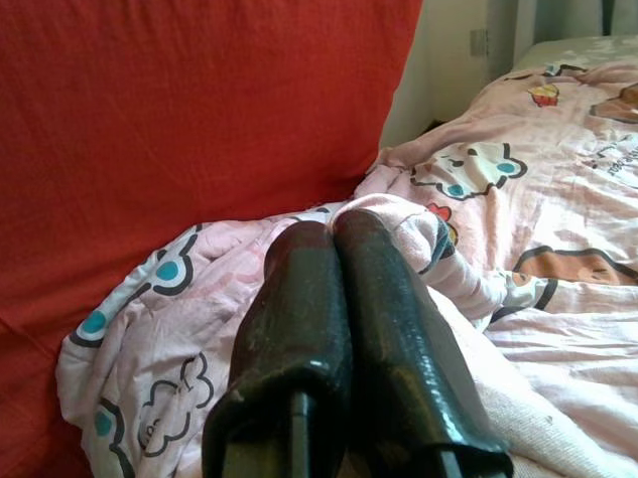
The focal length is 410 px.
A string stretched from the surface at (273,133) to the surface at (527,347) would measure 14.8 inches.
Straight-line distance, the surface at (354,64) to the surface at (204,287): 14.0 inches.
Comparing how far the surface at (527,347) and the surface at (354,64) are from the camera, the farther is the surface at (354,64).
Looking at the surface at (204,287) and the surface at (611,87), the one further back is the surface at (611,87).
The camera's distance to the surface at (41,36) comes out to 11.0 inches.
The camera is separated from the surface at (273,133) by 20.1 inches.
